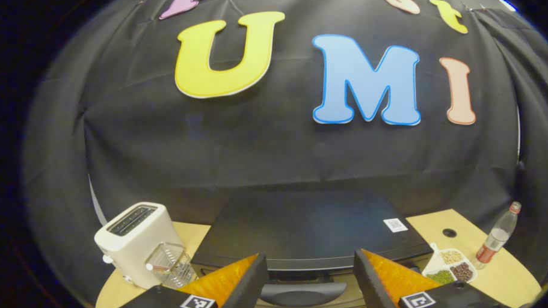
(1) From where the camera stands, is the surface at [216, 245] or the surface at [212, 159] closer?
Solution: The surface at [216, 245].
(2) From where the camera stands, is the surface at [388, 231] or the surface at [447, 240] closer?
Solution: The surface at [388, 231].
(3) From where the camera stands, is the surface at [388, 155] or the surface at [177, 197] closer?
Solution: The surface at [388, 155].
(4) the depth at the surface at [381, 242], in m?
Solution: 0.207 metres.
